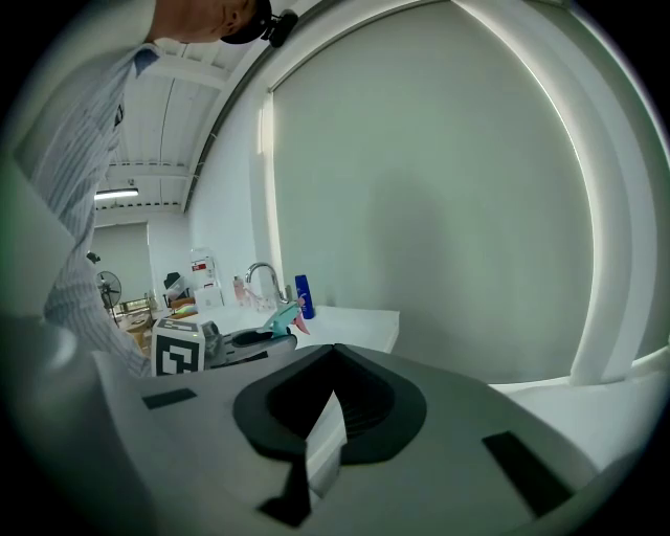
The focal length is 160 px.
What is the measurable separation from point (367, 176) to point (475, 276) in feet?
1.847

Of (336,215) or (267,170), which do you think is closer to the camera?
(336,215)

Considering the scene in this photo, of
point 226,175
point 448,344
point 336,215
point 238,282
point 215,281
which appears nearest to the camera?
point 448,344

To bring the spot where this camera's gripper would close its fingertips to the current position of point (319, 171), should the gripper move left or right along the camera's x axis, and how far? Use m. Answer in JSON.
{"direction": "left", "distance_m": 0.075}

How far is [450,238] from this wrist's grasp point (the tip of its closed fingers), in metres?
0.561

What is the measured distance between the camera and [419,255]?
540 millimetres

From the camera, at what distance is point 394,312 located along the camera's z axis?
19.34 inches

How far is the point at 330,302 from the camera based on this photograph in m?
0.823

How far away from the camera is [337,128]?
0.641 metres

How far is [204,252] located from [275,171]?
1285 mm

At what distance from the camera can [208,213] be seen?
1553 millimetres

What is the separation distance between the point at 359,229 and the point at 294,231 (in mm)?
424

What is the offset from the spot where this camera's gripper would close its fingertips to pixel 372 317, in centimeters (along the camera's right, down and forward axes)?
(12.9, 11.8, 40.2)

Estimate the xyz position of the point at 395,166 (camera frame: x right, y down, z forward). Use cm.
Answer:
(23.1, -38.7, 53.5)

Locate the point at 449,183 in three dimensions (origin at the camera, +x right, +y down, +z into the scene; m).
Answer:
(0.392, -0.285, 0.438)

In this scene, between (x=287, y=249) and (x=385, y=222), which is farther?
(x=287, y=249)

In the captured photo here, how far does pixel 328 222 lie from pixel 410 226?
38.8 cm

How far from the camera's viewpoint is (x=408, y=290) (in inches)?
22.77

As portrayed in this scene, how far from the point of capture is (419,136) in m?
0.456

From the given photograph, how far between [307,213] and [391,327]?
692mm

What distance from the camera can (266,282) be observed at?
3.060 ft

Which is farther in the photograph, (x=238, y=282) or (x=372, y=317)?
(x=238, y=282)

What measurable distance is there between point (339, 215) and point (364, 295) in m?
0.387

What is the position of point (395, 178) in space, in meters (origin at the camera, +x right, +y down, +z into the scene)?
(0.230, -0.340, 0.544)

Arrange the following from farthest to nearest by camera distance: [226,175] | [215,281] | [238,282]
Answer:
[215,281]
[226,175]
[238,282]

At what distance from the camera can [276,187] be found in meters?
0.961

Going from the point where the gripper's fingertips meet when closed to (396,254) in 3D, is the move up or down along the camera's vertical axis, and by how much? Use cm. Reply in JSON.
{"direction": "up", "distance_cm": 9.8}
